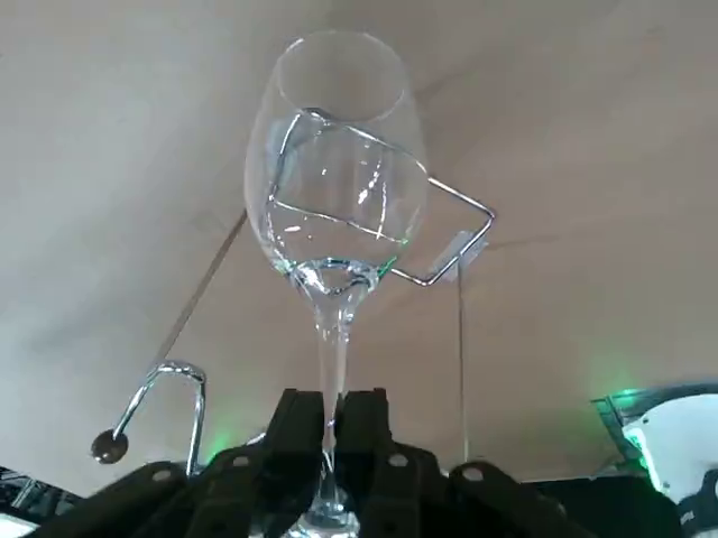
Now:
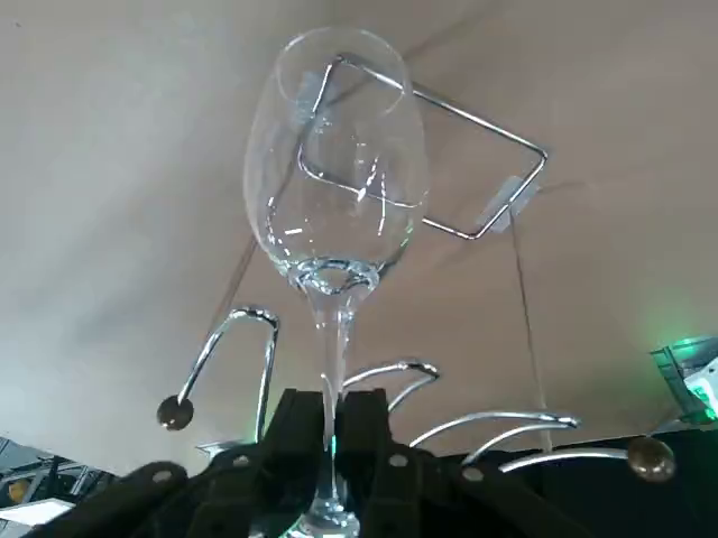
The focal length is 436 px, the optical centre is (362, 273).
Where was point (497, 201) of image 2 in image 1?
[448, 252]
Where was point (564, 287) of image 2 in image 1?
[511, 335]
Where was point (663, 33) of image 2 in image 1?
[593, 123]
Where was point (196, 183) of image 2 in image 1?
[164, 212]
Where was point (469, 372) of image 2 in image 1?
[422, 408]
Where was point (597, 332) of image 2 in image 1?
[542, 379]
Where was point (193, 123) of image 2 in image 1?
[163, 158]
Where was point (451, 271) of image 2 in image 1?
[405, 313]
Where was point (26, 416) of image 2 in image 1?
out of view
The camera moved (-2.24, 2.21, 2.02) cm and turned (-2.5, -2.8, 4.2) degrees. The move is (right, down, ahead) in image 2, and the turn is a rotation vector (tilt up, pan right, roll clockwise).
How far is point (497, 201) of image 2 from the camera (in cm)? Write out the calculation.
Match in image 1: (448, 252)
Lens distortion: small
With the camera's turn undone = (448, 252) rotated by (2.5, 2.8, -4.2) degrees = (468, 225)
Disparity in x = 468 − 497 = -29 px
Pixels from centre = 468 − 362 = 106 px
Depth = (focal length × move right − pixels from centre × move ahead) / disparity = (436 × (-2.24) − 106 × 2.02) / (-29) = (-976.64 − 214.12) / (-29) = -1190.76 / (-29) = 41.1 cm
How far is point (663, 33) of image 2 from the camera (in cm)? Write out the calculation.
Match in image 1: (593, 123)
Lens distortion: small
With the camera's turn undone = (593, 123) rotated by (2.5, 2.8, -4.2) degrees = (612, 79)
Disparity in x = 612 − 663 = -51 px
Pixels from centre = 612 − 362 = 250 px
Depth = (focal length × move right − pixels from centre × move ahead) / disparity = (436 × (-2.24) − 250 × 2.02) / (-51) = (-976.64 − 505) / (-51) = -1481.64 / (-51) = 29.1 cm
